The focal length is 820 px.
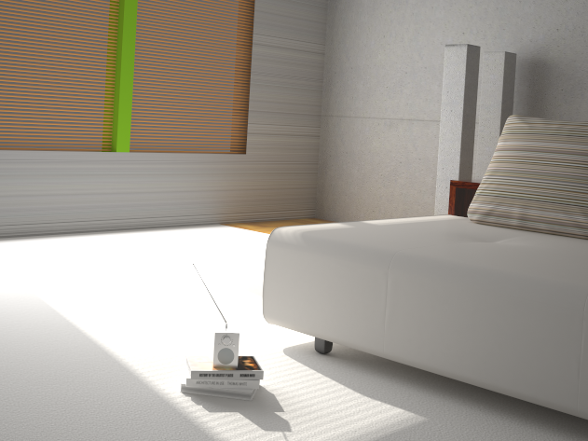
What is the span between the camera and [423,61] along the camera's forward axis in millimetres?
7815

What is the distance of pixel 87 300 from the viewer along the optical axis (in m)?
4.35

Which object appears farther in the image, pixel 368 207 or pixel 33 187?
pixel 368 207

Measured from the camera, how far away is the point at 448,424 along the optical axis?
295 cm

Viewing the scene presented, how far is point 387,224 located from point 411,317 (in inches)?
39.7

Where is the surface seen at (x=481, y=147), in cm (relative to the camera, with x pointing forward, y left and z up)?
(707, -158, 62)

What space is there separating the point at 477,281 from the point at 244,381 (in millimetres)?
916

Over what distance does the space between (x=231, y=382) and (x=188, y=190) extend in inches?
180

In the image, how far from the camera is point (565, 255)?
3500 millimetres

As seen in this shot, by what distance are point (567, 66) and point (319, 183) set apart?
2868 mm

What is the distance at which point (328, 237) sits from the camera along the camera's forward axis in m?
3.60

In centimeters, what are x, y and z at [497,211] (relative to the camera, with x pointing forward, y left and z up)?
(438, -105, 5)

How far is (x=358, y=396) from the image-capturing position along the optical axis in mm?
3162

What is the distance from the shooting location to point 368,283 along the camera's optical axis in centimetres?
338

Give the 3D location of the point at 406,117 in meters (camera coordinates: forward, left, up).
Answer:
(7.97, -1.08, 0.99)

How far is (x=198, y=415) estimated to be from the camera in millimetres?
2836

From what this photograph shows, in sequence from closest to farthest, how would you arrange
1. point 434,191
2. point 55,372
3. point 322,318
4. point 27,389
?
point 27,389 → point 55,372 → point 322,318 → point 434,191

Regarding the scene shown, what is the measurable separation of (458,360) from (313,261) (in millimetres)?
755

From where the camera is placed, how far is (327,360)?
360 cm

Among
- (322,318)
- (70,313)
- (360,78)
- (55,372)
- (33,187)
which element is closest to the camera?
(55,372)

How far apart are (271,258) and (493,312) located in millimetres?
1088

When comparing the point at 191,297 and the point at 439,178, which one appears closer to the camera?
the point at 191,297

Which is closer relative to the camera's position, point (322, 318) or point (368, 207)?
point (322, 318)
